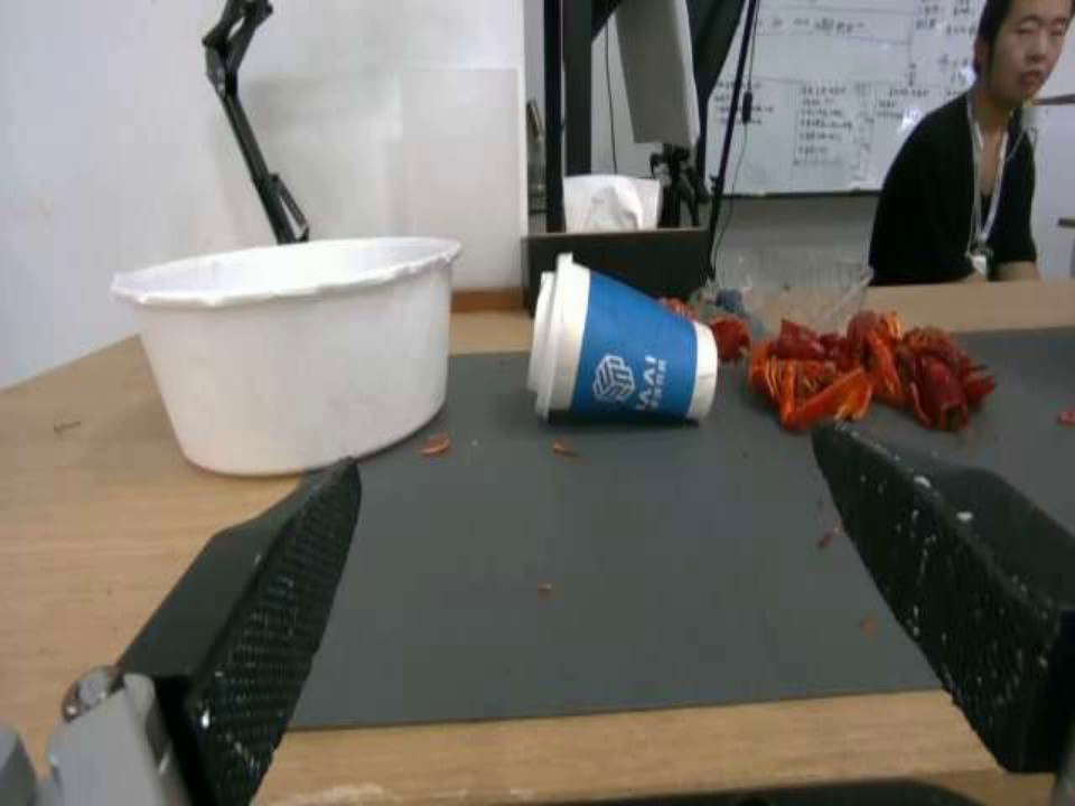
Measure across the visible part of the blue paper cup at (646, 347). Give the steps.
Actual span ≈ 12.7 cm
Edge pixels: (534, 333), (716, 356)
Span in the image = √((716 − 534)² + (356 − 333)²) = 183 px
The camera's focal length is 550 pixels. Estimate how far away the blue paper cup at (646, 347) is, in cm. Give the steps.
Distance from the camera = focal length × actual span / span in the image = 550 × 12.7 / 183 = 38.2 cm
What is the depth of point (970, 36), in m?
2.399
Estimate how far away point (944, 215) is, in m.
1.642
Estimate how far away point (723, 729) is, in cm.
17.7
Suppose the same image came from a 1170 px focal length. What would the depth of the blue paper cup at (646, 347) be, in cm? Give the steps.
Distance from the camera = focal length × actual span / span in the image = 1170 × 12.7 / 183 = 81.2 cm
